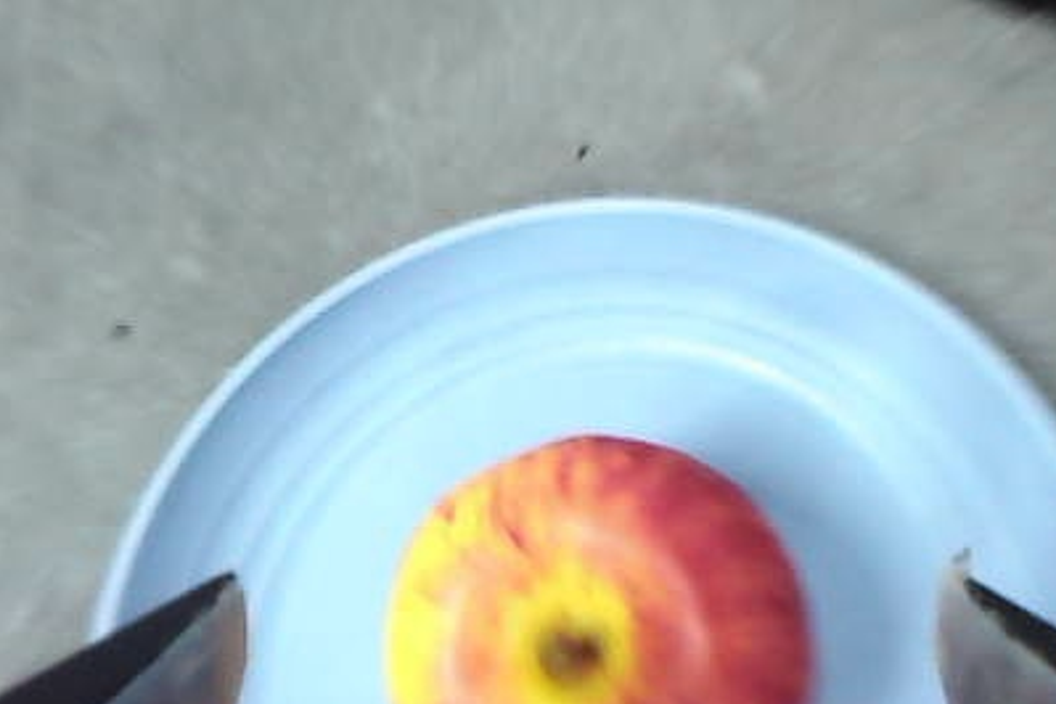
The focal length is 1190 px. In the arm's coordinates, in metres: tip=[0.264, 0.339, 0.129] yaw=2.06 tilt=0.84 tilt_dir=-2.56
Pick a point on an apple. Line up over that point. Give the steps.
Apple: at (596, 647)
Spot straight below the gripper: (630, 689)
Gap right in the image ≈ -0.005 m
Gap up in the image ≈ 0.006 m
Image right, in the arm's axes = (cos(yaw), sin(yaw)) = (cos(2.06), sin(2.06)) = (-0.470, 0.883)
Image up, in the arm's axes = (-sin(yaw), cos(yaw)) = (-0.883, -0.470)
Move = gap right × image right + gap up × image up = -0.005 × (-0.470, 0.883) + 0.006 × (-0.883, -0.470) = (-0.003, -0.007) m
Target = tip + move = (0.264, 0.339) + (-0.003, -0.007) = (0.261, 0.332) m
Length of the move = √((-0.003)² + (-0.007)²) = 0.008 m
Already lined up (within 0.02 m)? 0.008 < 0.02, so yes
